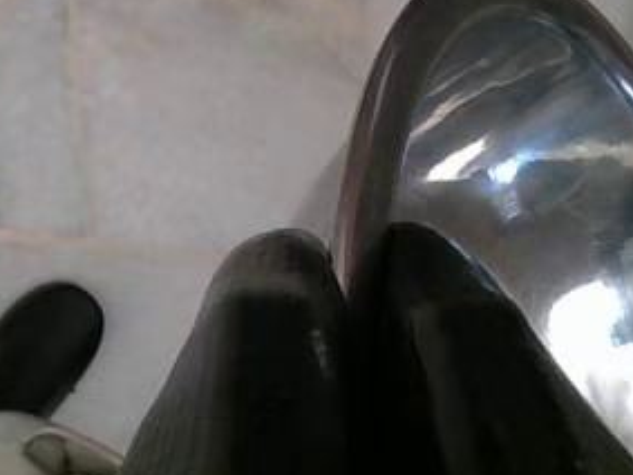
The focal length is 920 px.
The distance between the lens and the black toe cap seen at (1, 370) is 582 mm.
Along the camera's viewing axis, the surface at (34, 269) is 636 mm out.
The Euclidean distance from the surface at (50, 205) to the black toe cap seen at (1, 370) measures 124 mm.
